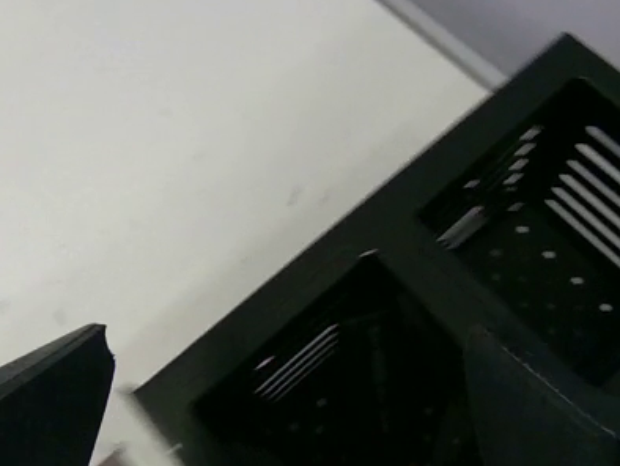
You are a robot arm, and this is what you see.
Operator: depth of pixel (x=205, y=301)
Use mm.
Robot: 334 mm.
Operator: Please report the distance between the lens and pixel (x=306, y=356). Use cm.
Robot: 23 cm.
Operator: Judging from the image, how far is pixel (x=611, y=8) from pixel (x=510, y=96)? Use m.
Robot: 0.14 m.
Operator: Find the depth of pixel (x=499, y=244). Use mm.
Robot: 299 mm.
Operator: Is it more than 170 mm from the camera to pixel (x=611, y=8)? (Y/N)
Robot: Y.
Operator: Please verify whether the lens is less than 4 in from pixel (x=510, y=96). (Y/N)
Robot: N.
